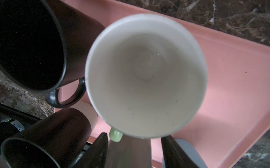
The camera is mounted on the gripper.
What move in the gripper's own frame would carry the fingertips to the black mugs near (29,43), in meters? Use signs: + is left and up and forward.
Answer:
0.119, 0.078, 0.050
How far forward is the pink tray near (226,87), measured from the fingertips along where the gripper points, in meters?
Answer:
0.073
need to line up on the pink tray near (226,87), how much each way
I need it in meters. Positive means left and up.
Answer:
-0.147, 0.015
